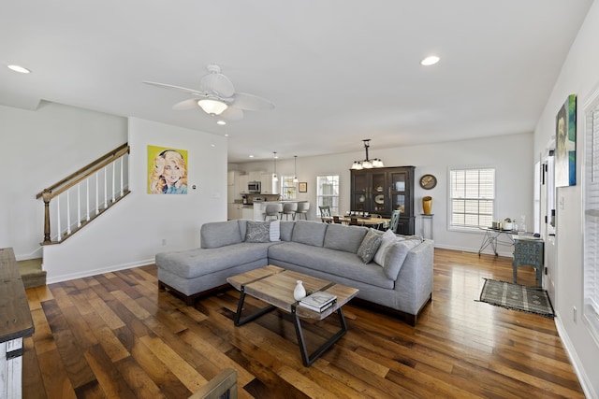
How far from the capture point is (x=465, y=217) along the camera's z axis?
6172 mm

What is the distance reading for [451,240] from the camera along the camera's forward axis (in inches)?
248

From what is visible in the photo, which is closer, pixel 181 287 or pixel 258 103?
pixel 258 103

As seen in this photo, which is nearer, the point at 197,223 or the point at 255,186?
the point at 197,223

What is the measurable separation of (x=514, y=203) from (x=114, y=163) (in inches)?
312

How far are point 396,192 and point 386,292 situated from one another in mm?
4220

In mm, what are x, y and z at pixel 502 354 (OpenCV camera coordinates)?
(1702, 1305, 2213)

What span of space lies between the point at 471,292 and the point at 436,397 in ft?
7.64

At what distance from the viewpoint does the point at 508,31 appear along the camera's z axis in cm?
206

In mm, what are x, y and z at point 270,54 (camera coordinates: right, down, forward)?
(-273, -1344, 2441)

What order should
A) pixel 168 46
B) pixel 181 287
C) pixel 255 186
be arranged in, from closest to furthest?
pixel 168 46 → pixel 181 287 → pixel 255 186

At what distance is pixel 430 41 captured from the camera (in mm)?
2195

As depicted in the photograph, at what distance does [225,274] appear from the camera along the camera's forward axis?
3531 millimetres

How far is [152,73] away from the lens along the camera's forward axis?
2830 mm

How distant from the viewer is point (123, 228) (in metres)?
4.55

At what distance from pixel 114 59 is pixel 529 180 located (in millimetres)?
7135

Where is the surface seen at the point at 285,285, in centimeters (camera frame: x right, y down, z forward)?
(-13, 85, 261)

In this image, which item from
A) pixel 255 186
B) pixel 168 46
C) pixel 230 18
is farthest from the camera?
pixel 255 186

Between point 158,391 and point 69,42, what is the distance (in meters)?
2.92

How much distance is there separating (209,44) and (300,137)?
151 inches

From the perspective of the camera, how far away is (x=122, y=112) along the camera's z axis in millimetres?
4316

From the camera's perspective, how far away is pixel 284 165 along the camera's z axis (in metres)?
9.84

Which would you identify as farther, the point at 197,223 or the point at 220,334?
the point at 197,223
